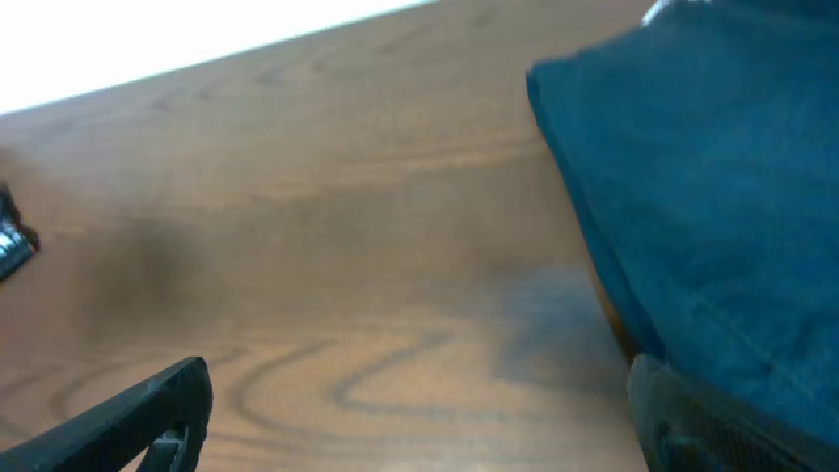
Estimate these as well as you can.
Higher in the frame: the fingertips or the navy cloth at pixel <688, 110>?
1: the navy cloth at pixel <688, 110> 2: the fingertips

1

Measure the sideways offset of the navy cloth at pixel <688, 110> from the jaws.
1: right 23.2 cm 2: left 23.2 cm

1

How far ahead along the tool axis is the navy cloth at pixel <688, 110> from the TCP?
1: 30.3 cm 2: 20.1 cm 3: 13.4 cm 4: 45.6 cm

1

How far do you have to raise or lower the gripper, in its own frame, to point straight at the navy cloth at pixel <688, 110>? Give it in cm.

Up 1.7 cm.

